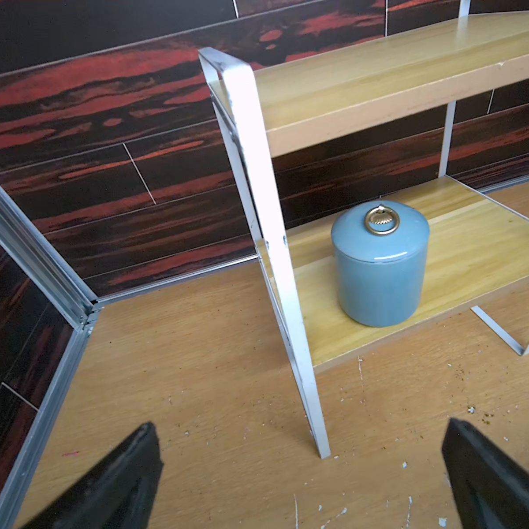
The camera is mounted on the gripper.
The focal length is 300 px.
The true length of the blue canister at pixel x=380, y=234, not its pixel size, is four inches.
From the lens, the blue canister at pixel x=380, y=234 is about eight inches away.
